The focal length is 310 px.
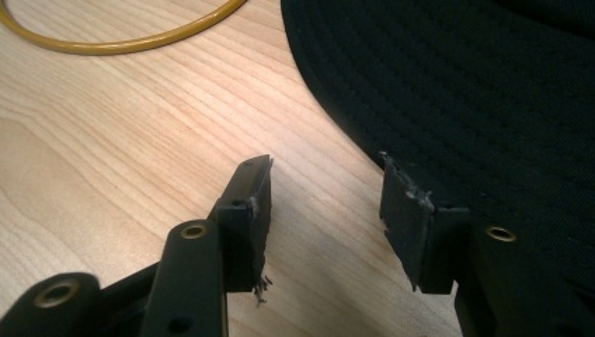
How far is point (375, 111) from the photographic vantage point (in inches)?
4.83

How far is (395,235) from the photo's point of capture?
85 mm

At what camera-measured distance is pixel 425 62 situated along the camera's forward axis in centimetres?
12.0

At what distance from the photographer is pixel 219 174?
0.118m

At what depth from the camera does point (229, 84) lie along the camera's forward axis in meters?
0.140

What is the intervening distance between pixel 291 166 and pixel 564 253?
0.312ft

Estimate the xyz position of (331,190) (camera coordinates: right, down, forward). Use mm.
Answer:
(13, 8, 115)

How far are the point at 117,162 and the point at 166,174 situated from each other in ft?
0.072

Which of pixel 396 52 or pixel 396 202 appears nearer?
pixel 396 202

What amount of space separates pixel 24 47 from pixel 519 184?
229mm

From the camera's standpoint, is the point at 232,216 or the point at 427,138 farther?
the point at 427,138

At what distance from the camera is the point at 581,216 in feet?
0.318

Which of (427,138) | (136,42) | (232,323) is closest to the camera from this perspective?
(232,323)

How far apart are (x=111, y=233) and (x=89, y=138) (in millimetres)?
46

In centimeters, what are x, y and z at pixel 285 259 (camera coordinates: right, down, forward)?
(-0.4, 3.1, 10.3)

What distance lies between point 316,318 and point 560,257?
80 millimetres

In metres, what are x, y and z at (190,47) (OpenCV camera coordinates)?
(-0.054, -0.061, 0.152)

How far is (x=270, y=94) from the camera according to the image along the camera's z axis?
0.137 meters

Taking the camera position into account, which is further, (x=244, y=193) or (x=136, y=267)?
(x=136, y=267)

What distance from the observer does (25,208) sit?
0.368 ft

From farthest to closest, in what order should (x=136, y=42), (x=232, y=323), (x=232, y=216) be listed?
1. (x=136, y=42)
2. (x=232, y=323)
3. (x=232, y=216)

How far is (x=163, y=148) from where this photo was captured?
4.90 inches
